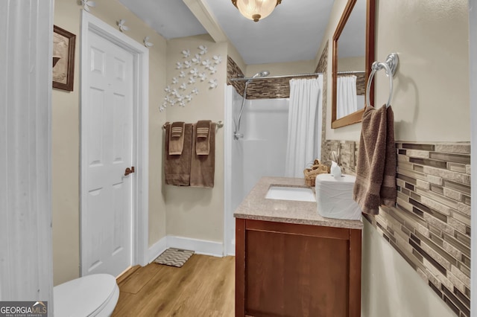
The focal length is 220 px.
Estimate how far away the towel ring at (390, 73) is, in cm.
75.7
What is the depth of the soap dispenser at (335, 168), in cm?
107.8
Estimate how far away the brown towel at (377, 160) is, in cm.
71.7
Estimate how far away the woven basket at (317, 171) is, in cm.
176.2
